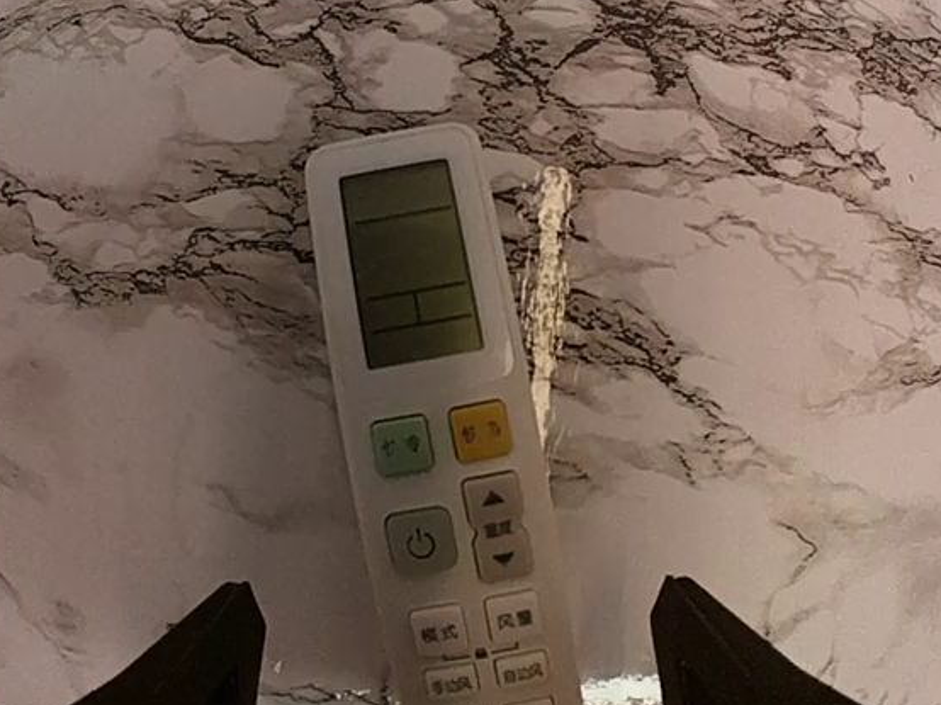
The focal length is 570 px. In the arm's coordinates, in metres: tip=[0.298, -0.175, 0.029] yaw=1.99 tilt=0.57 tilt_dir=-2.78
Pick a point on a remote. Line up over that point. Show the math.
Remote: pixel (445, 459)
Going straight down, the gripper lands at: (456, 610)
Gap right in the image: about -0.001 m
Gap up in the image: about 0.029 m
Image right, in the arm's axes = (cos(yaw), sin(yaw)) = (cos(1.99), sin(1.99)) = (-0.407, 0.913)
Image up, in the arm's axes = (-sin(yaw), cos(yaw)) = (-0.913, -0.407)
Move = gap right * image right + gap up * image up = -0.001 * (-0.407, 0.913) + 0.029 * (-0.913, -0.407) = (-0.026, -0.013) m
Target = tip + move = (0.298, -0.175) + (-0.026, -0.013) = (0.272, -0.188) m
Length of the move = sqrt((-0.026)^2 + (-0.013)^2) = 0.029 m
Lined up before moving (within 0.02 m)? 0.029 >= 0.02, so no
